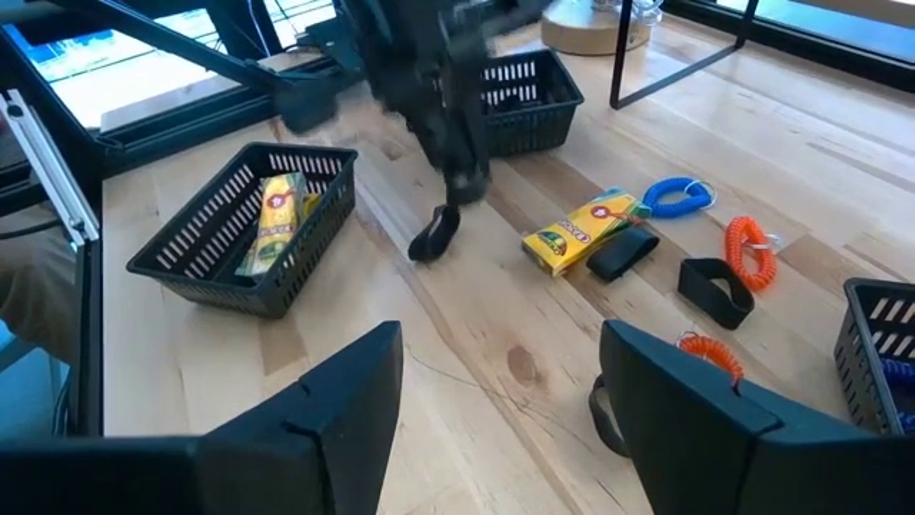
[request] Lateral offset direction of the black basket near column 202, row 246 relative to the TCP: left or right?
[reply] left
[request] Lateral offset direction of the yellow packet relative to the TCP: left or right?
[reply] left
[request] How far does the hand need to go straight ahead to be even with the black basket?
[reply] ~250mm
